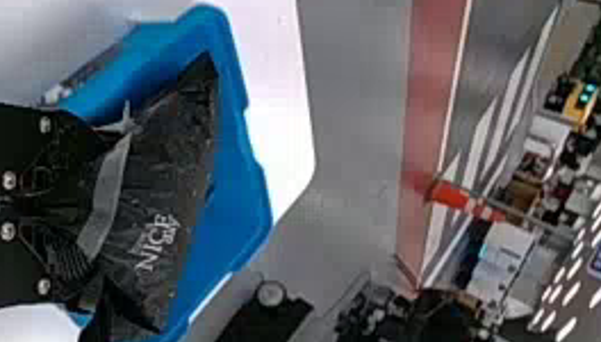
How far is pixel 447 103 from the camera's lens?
13.794 ft

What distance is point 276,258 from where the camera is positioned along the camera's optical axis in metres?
2.711

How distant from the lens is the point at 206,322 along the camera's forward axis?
2.325m

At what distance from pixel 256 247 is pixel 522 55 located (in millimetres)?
5895

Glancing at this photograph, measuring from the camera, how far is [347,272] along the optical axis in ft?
12.680

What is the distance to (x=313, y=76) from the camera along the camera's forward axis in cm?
227.3

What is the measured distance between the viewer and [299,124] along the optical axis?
720mm

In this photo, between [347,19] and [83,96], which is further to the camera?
[347,19]

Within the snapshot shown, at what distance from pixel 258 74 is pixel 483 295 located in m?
8.559

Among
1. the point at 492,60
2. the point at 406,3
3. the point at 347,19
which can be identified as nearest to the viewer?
the point at 347,19

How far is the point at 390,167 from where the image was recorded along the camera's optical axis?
3.682m

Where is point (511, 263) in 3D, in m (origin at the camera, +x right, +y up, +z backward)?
(3.334, -1.482, -8.024)

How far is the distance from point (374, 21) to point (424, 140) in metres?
1.725

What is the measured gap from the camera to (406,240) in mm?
4982

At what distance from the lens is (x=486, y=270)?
26.891 ft

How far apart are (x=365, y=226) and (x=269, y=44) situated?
3283 millimetres

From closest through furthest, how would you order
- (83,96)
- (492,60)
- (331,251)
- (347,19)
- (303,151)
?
(83,96)
(303,151)
(347,19)
(331,251)
(492,60)

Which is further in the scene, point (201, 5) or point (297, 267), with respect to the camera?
point (297, 267)

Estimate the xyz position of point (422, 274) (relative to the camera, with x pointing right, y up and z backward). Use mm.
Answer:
(1509, -1303, -6214)

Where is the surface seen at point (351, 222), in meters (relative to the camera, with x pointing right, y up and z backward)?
(0.352, -0.363, -3.480)

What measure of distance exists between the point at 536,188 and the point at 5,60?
913.6 centimetres

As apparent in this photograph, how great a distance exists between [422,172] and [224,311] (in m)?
2.553

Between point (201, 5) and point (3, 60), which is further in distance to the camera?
point (201, 5)
